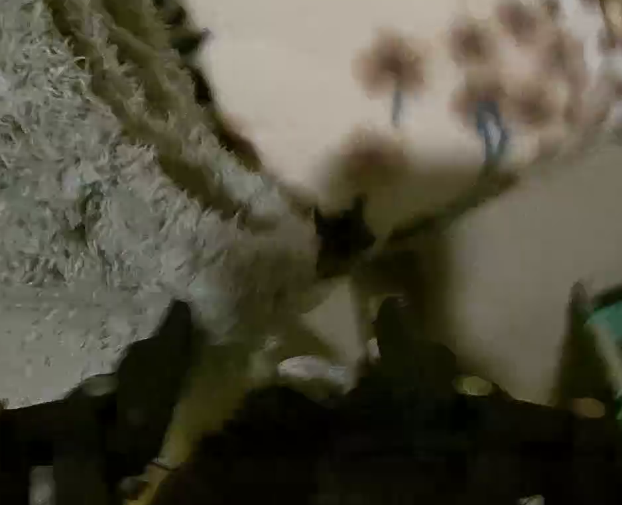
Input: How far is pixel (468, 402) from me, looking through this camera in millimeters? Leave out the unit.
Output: 78
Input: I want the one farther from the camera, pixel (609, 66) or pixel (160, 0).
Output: pixel (160, 0)
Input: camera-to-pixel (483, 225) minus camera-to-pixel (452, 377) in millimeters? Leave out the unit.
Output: 82
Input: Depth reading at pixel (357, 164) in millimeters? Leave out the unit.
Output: 167
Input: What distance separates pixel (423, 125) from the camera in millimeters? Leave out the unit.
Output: 153
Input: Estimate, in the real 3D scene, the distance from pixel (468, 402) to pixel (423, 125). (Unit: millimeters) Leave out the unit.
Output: 112
